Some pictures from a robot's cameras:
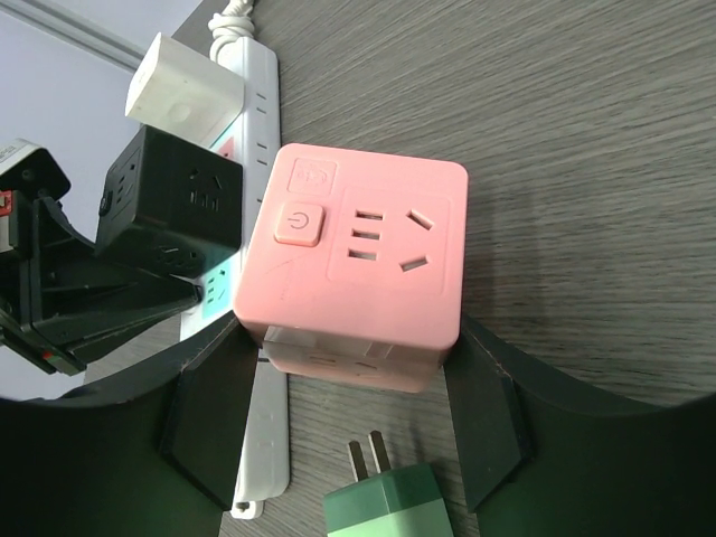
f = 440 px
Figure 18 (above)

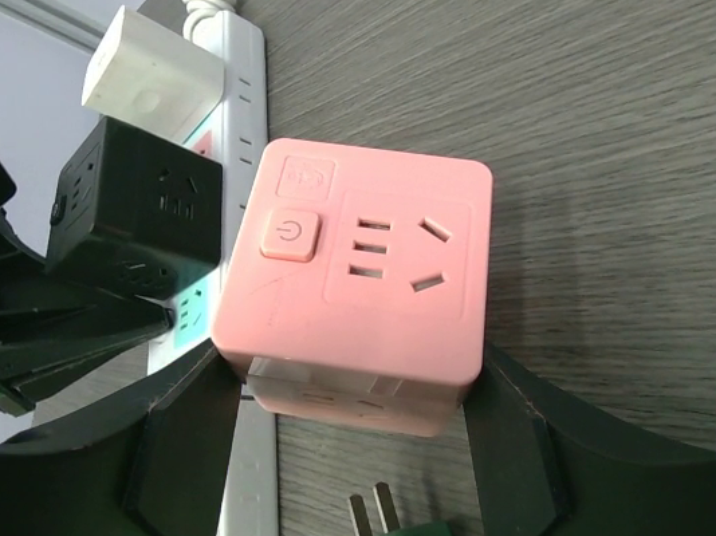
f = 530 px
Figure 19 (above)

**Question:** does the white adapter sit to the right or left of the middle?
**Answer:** left

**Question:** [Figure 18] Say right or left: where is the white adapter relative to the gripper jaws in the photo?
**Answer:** left

